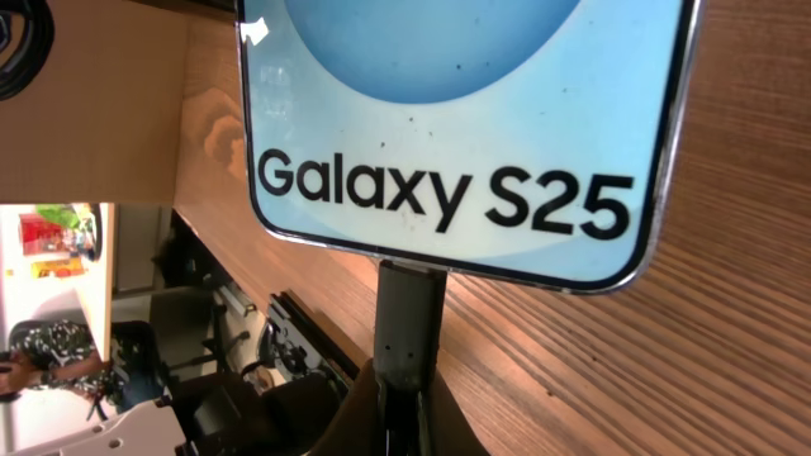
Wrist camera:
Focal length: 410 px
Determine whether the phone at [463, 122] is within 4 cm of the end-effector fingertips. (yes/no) no
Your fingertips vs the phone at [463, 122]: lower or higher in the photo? lower
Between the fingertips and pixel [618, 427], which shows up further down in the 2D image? pixel [618, 427]
